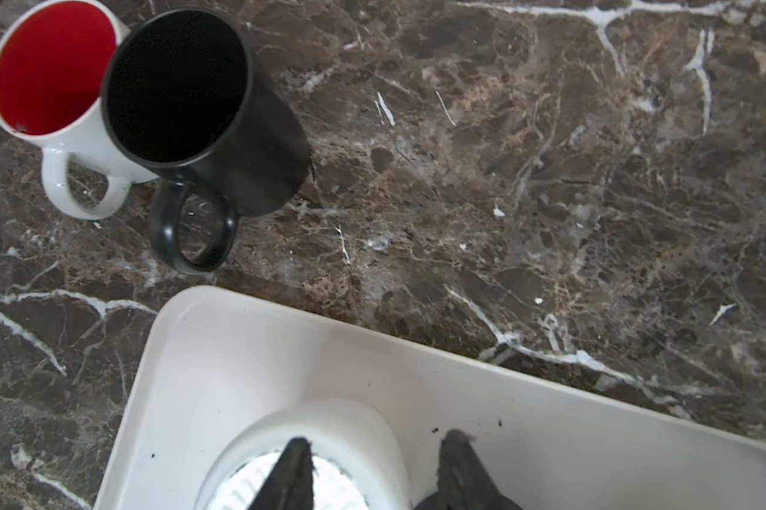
To widen the gap between the red-lined white mug at 58,46 and the black mug at 196,117 by moving only the red-lined white mug at 58,46, should it be shoved left or right in the image?
left
Gust hitting the red-lined white mug at 58,46 on its outward-facing side: would it move right or left in the photo?
right
